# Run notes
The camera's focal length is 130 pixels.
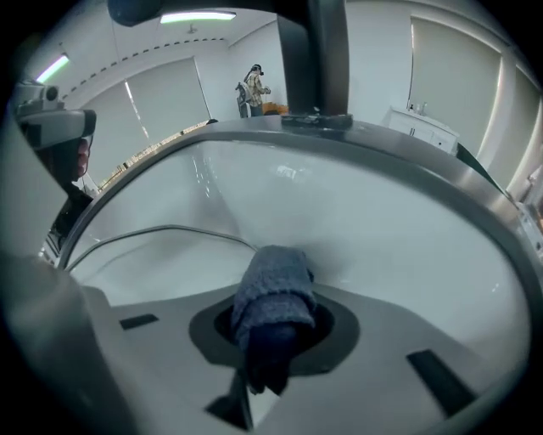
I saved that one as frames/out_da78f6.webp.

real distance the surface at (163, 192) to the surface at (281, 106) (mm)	3253
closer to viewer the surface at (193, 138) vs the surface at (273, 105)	surface at (193, 138)
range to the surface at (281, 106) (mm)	2344
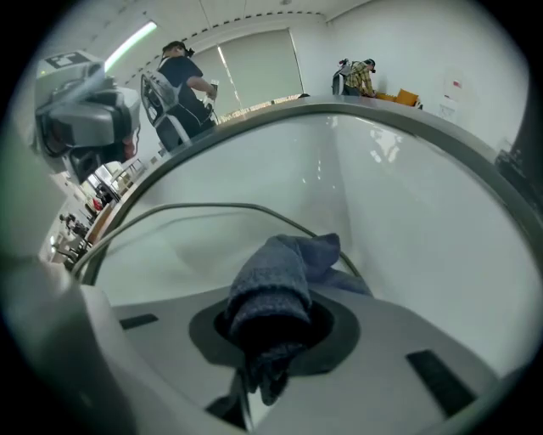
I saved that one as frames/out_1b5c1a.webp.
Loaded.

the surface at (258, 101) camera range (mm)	2591
